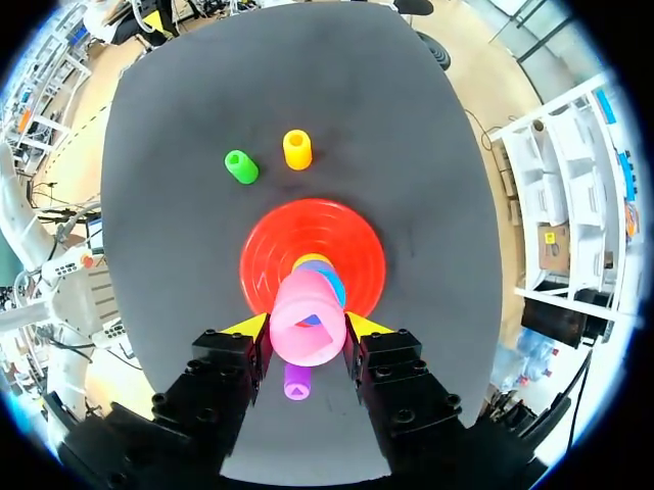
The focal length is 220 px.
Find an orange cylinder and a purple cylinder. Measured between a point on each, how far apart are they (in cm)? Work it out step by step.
Orange cylinder: pixel (298, 155), depth: about 21.6 cm
Purple cylinder: pixel (296, 375), depth: about 22.5 cm
Difference in the image plane: about 25.4 cm
Depth difference = 22.5 - 21.6 = 0.9 cm
Distance = sqrt(difference in the image plane^2 + depth difference^2) = sqrt(25.4^2 + 0.9^2) = 25.4 cm
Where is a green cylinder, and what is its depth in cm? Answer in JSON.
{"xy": [239, 163], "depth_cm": 20.1}
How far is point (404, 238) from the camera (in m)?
0.255
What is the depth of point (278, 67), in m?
0.253
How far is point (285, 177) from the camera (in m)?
0.254
